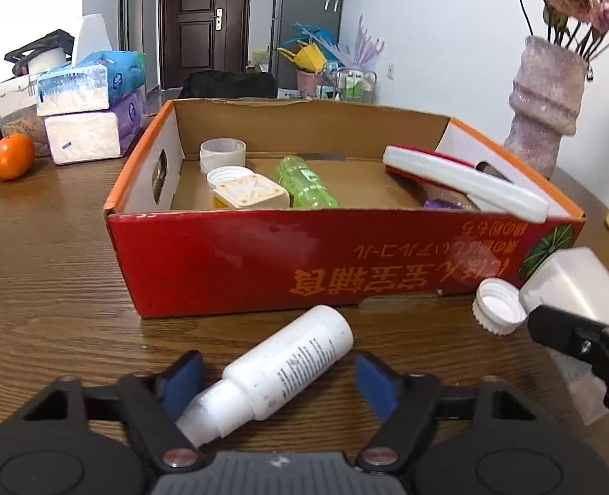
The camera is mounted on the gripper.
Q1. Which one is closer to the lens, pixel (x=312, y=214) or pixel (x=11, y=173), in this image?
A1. Pixel (x=312, y=214)

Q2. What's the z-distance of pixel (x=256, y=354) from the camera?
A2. About 13.8 cm

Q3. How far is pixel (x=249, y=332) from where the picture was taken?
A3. About 18.0 cm

